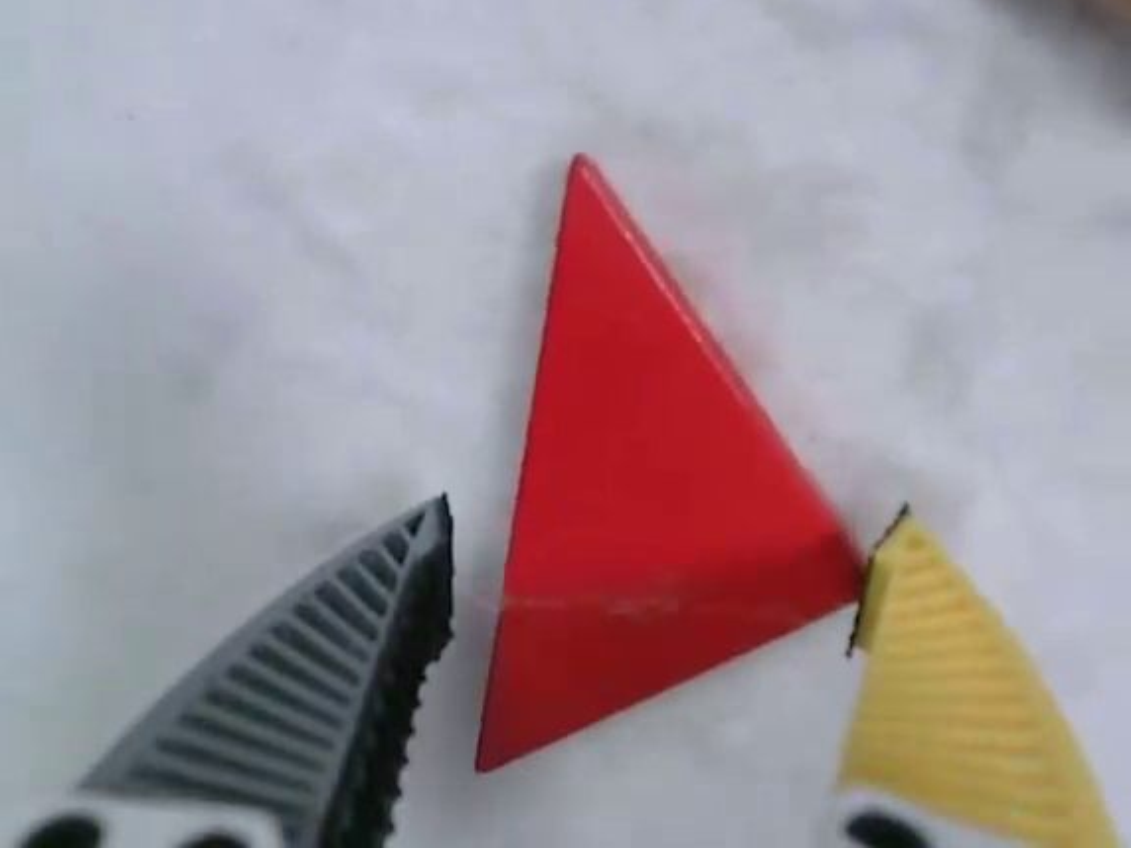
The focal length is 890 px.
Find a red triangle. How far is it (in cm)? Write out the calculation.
Position in the image: (677, 542)
Edge pixels: (525, 462), (831, 511)
Size in the image = √((831 − 525)² + (511 − 462)²) = 310 px
Physical size ≈ 4.2 cm
Depth = focal length × physical size / size in the image = 890 × 4.2 / 310 = 12.1 cm
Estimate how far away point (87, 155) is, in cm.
14.8
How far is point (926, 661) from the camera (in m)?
0.093
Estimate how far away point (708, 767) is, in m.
0.147
